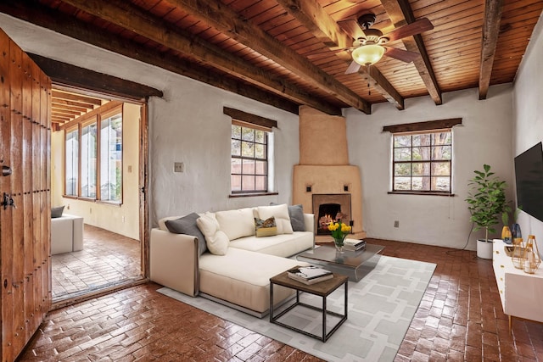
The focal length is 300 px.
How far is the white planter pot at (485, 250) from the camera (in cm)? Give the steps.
Endpoints: (484, 239), (484, 259)
Physical size ≈ 30.9 cm
Size in pixels = 259 - 239 = 20 px
Depth = focal length × physical size / size in pixels = 300 × 30.9 / 20 = 463.5 cm
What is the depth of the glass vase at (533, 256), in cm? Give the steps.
Endpoints: (532, 235), (532, 274)
Physical size ≈ 31.9 cm
Size in pixels = 274 - 235 = 39 px
Depth = focal length × physical size / size in pixels = 300 × 31.9 / 39 = 245.4 cm
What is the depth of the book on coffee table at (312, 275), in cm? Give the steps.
Endpoints: (288, 276), (333, 274)
Physical size ≈ 37.5 cm
Size in pixels = √((333 - 288)² + (276 - 274)²) = 45 px
Depth = focal length × physical size / size in pixels = 300 × 37.5 / 45 = 250.0 cm
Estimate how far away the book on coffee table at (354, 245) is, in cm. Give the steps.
Endpoints: (343, 243), (365, 245)
Physical size ≈ 28.9 cm
Size in pixels = √((365 - 343)² + (245 - 243)²) = 22 px
Depth = focal length × physical size / size in pixels = 300 × 28.9 / 22 = 394.1 cm
